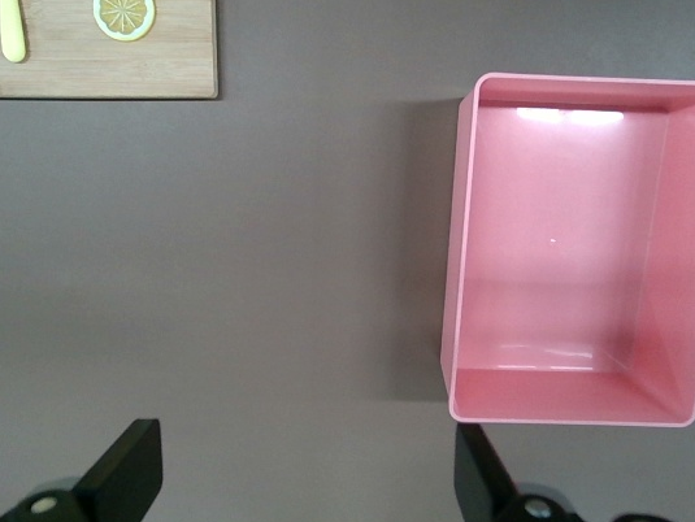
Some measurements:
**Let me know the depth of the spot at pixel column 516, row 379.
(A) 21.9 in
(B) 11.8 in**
A

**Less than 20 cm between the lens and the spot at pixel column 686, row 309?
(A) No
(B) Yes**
A

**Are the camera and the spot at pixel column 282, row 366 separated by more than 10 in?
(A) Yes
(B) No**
A

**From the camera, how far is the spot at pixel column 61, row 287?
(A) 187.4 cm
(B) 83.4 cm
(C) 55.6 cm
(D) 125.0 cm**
C

